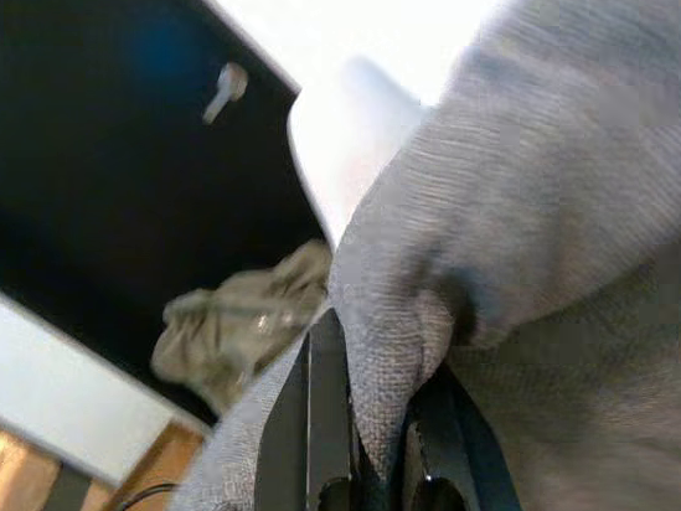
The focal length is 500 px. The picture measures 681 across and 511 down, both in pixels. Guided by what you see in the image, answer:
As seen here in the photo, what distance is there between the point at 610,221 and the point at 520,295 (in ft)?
0.053

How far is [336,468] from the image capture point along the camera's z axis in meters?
0.067

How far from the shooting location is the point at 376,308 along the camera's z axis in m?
0.076

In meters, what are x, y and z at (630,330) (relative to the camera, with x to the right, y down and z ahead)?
(0.054, 0.014, 0.095)

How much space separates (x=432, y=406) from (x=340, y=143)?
1.028m

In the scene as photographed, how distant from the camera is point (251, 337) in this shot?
116.4cm

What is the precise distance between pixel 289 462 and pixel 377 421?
0.047 ft

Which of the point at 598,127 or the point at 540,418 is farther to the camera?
the point at 540,418

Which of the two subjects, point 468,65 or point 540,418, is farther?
point 540,418

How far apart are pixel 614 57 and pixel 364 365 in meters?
0.057

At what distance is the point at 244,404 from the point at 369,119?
0.951 m

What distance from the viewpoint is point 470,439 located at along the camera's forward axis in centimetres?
7.4

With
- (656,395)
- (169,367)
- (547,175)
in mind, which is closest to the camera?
(547,175)

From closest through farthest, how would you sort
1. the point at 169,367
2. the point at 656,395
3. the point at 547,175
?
the point at 547,175, the point at 656,395, the point at 169,367

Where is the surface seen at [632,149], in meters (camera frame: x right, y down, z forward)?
(0.040, -0.015, 0.071)

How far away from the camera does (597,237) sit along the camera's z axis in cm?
7.4

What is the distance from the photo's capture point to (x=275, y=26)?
115.2 centimetres

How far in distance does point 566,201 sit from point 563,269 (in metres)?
0.011

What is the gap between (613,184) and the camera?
71 mm

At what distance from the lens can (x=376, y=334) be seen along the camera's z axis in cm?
7.6

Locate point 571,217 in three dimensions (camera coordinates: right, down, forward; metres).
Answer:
(0.033, -0.005, 0.072)

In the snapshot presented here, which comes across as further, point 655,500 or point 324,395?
point 655,500

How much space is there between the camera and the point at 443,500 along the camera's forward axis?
0.228ft
